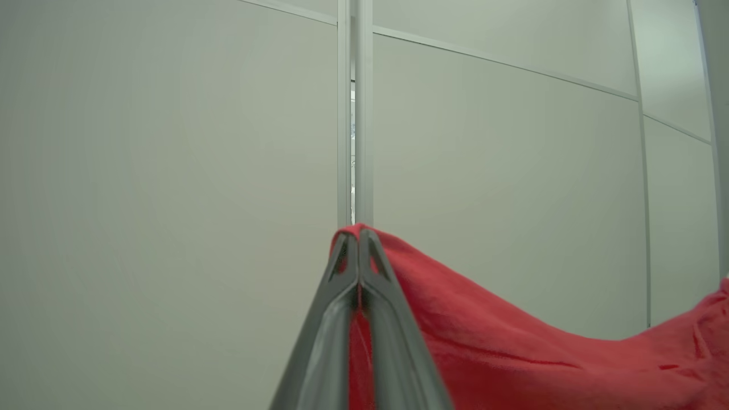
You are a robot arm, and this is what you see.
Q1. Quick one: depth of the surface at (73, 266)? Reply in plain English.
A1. Estimated at 397mm.

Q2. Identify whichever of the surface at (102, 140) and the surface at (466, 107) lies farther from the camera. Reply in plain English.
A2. The surface at (466, 107), it's more distant.

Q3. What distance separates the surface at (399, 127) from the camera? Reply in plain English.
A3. Depth: 609mm.

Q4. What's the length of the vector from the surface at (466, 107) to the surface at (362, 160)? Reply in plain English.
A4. Roughly 311mm in a straight line.

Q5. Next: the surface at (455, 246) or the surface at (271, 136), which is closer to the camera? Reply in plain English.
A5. The surface at (271, 136) is the nearer one.

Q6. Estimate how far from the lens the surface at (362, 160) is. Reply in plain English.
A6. Somewhere near 578mm.

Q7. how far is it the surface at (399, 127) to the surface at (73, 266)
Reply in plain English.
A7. The distance is about 618mm.

